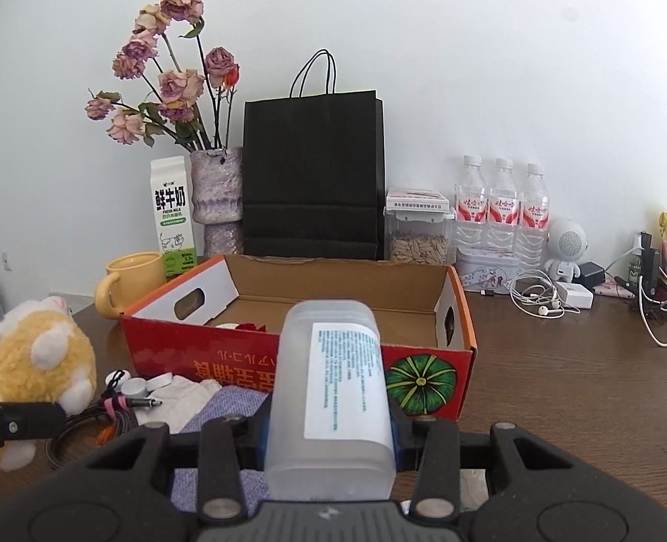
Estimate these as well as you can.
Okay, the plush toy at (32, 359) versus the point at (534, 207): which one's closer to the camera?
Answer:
the plush toy at (32, 359)
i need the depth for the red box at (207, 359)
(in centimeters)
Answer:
29.9cm
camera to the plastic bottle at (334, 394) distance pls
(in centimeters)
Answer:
10.2cm
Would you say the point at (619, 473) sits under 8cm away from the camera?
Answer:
no
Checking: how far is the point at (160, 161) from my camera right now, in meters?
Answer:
0.635m
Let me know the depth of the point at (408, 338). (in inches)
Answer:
16.2in
